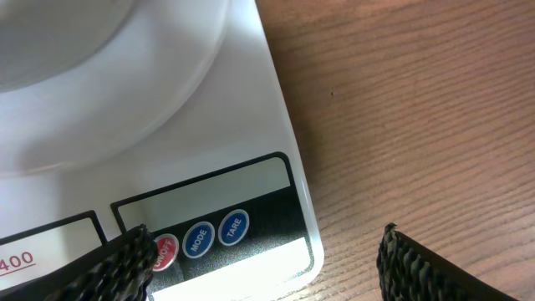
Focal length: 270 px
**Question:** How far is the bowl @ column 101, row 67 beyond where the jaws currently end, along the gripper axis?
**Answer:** The bowl @ column 101, row 67 is 1.2 centimeters ahead.

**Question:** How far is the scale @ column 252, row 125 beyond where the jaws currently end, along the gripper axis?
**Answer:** The scale @ column 252, row 125 is 2.9 centimeters ahead.

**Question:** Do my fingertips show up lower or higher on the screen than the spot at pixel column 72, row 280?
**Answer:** The fingertips are higher in the shot.

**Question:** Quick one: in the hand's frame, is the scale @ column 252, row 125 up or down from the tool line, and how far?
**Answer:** The gripper should go 3.4 centimeters up.

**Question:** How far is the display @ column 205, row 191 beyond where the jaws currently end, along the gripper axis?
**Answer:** The display @ column 205, row 191 is 1.5 centimeters ahead.

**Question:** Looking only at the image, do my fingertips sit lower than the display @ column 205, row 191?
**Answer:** Yes.

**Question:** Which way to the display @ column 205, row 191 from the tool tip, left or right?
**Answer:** The answer is left.

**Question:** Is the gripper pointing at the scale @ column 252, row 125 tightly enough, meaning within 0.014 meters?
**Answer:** no

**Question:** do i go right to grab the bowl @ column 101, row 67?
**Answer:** no

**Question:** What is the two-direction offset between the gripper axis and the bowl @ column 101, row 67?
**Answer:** It's 4.9 centimeters left and 5.9 centimeters up in the gripper's frame.

